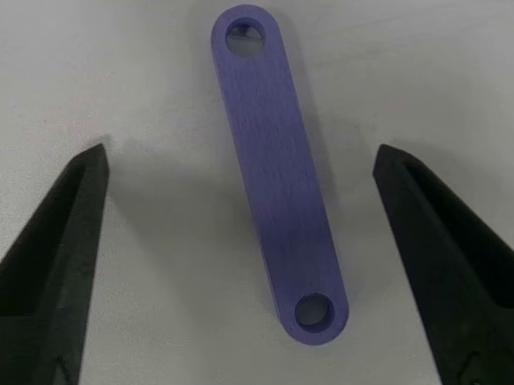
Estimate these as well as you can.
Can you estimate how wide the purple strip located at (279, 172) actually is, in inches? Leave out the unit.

0.7

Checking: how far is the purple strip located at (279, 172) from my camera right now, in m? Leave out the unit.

0.124

